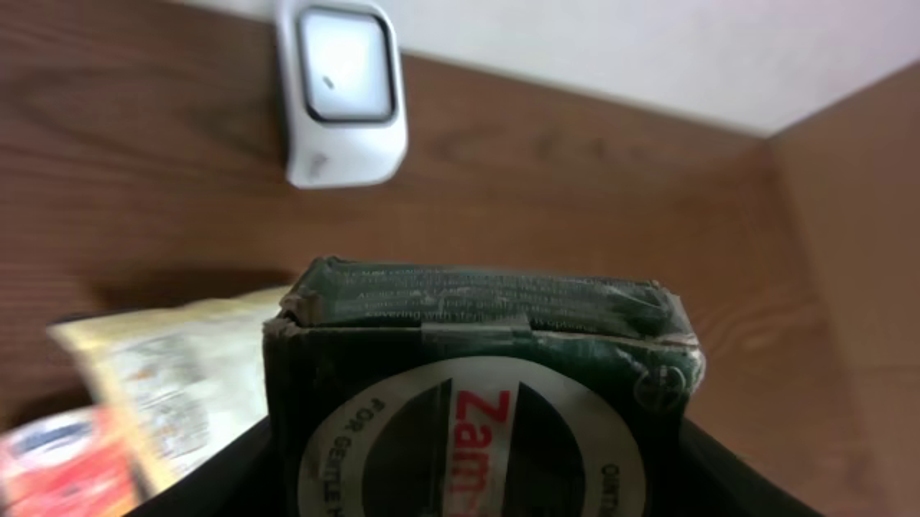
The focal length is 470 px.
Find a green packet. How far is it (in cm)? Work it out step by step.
Pixel: (480, 389)
Edges: (266, 387), (695, 387)
Size in pixels = 695 - 266 = 429 px
Actual size: about 6.0 cm
Distance from the camera = focal length * actual size / size in pixels = 470 * 6.0 / 429 = 6.6 cm
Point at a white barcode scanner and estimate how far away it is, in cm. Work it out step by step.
Pixel: (337, 36)
Edges: (285, 95), (401, 87)
Size in pixels = sqrt((401 - 285)^2 + (95 - 87)^2) = 116 px
Actual size: about 8.3 cm
Distance from the camera = focal length * actual size / size in pixels = 470 * 8.3 / 116 = 33.6 cm
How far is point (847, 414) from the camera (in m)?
0.675
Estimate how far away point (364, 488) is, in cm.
6.8
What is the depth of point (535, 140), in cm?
50.7
